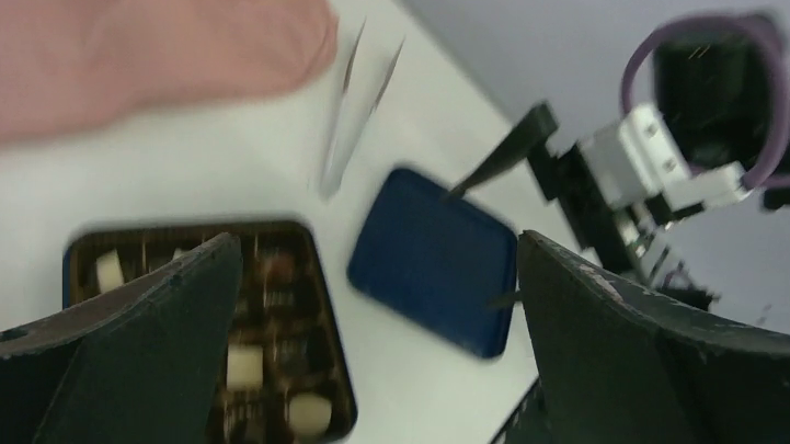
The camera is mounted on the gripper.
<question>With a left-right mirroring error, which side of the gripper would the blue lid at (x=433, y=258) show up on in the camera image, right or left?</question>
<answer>left</answer>
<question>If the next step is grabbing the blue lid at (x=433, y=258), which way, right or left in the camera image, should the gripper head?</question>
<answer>right</answer>
